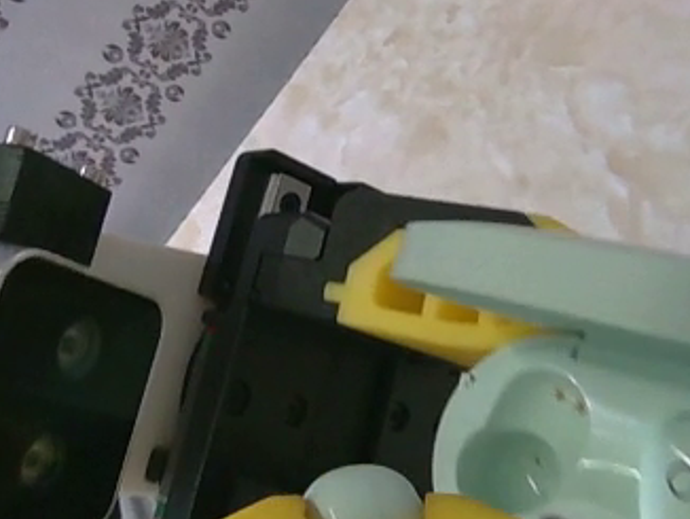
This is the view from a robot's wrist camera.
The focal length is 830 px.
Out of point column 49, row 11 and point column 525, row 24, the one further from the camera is point column 49, row 11.
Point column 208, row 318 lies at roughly 177 millimetres from the camera.
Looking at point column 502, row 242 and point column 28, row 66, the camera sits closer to point column 502, row 242.
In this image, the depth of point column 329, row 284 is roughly 158 millimetres.
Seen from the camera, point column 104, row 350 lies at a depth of 135 millimetres.
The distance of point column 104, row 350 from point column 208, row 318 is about 42 millimetres.
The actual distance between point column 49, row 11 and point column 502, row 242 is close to 526 millimetres.
